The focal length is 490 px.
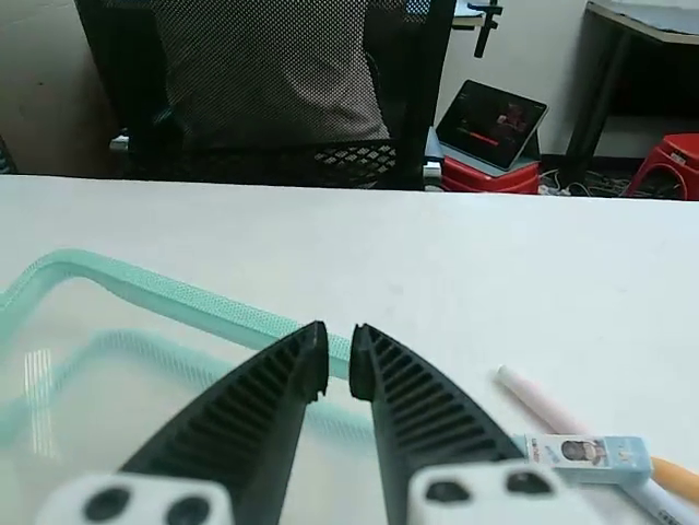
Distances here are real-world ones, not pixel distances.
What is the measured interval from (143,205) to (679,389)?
0.396 meters

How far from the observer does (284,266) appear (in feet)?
1.153

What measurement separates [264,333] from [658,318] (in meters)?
0.281

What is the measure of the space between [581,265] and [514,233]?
0.058 meters

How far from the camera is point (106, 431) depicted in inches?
9.31

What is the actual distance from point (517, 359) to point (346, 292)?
11.7cm

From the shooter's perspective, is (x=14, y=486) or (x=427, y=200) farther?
(x=427, y=200)

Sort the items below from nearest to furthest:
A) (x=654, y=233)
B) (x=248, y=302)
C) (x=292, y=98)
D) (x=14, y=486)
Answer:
(x=14, y=486) < (x=248, y=302) < (x=654, y=233) < (x=292, y=98)

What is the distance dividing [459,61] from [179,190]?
144.1cm

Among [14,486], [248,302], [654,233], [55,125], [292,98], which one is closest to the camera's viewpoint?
[14,486]

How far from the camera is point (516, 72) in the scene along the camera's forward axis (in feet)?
5.492

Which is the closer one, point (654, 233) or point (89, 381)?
point (89, 381)

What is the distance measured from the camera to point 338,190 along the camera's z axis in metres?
0.443

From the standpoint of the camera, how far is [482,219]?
16.83 inches

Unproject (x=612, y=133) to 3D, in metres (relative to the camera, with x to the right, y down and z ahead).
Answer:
(0.921, -0.469, 1.800)

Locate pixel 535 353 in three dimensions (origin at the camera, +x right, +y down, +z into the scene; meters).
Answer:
(0.109, 0.056, 0.305)

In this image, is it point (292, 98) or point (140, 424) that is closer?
point (140, 424)

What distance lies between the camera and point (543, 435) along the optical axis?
9.58 inches

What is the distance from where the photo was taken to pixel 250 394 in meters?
0.101

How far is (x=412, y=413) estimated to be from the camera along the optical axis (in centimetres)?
9.6

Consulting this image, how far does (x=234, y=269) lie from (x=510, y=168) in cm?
105.9

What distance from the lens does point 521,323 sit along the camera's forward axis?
327 mm

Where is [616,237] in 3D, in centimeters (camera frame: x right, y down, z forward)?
(22.0, -2.1, 42.3)
